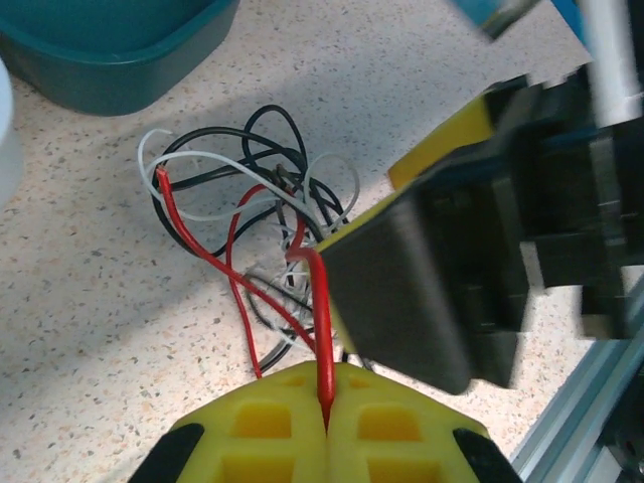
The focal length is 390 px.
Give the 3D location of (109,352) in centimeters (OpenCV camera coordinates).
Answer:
(-10.9, 5.7, 19.9)

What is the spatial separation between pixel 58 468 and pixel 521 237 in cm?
21.6

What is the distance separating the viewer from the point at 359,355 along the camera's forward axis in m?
0.12

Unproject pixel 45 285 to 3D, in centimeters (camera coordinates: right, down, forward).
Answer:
(-14.1, 2.3, 19.7)

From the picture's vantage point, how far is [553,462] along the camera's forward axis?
276 mm

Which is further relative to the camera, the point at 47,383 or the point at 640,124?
the point at 47,383

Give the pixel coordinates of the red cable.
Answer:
(322, 322)

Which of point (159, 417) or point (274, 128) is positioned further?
point (274, 128)

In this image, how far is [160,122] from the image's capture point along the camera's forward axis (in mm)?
246

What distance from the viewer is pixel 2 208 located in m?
0.20

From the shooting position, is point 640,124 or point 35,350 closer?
point 640,124

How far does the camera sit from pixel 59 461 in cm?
17.9

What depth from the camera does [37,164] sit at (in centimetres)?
21.3

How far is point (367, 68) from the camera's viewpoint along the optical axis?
328mm

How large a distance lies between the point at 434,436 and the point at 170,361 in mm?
181

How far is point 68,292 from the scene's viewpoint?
0.657 feet

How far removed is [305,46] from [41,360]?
0.27 meters

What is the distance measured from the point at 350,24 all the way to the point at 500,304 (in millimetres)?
316
